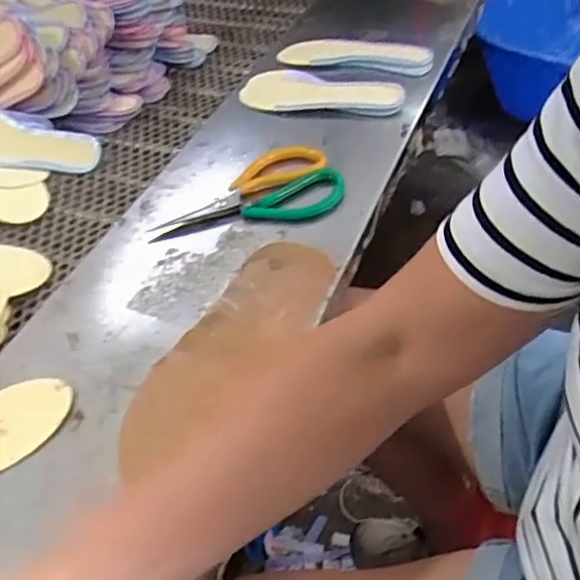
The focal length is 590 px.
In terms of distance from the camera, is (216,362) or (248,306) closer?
(216,362)

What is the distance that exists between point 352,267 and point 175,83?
0.40 m

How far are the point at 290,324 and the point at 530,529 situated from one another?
0.23 m

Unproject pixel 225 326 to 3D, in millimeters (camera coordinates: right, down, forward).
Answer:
(-52, 29, 483)

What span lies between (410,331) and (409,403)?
0.143 ft

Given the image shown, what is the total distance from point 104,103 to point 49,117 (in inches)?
2.63

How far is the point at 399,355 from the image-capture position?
0.32 m

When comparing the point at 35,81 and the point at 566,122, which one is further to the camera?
the point at 35,81

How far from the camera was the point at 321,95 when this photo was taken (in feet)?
2.22

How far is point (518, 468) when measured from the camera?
0.53 meters

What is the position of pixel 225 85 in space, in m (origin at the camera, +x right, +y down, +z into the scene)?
(-0.086, -0.272, 0.790)

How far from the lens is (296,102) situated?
2.201 ft

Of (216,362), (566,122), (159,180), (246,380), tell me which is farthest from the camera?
(159,180)

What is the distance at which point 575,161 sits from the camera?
246 mm

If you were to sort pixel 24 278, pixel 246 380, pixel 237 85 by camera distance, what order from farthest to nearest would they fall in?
1. pixel 237 85
2. pixel 24 278
3. pixel 246 380

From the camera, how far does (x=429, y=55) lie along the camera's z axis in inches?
28.51

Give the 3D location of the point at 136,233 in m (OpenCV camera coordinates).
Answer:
(-0.147, -0.054, 0.573)

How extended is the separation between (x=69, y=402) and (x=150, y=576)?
0.19 metres

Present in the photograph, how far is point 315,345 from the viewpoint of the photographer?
1.109 feet

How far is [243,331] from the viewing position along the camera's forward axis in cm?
47.4

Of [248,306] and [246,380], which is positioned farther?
[248,306]

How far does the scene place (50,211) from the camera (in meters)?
0.65

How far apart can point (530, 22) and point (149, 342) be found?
1.02 meters
